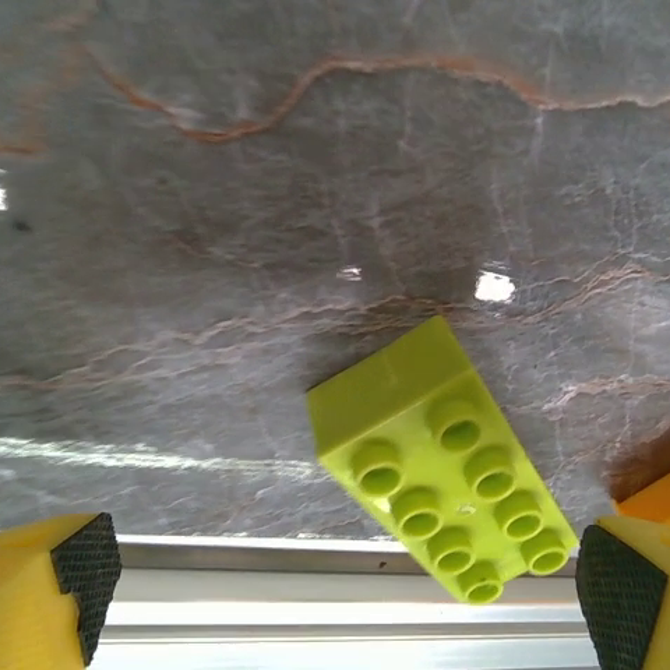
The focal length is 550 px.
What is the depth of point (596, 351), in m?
0.119
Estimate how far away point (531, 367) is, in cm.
11.9
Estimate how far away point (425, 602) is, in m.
0.163
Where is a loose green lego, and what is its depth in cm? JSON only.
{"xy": [438, 462], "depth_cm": 10.2}
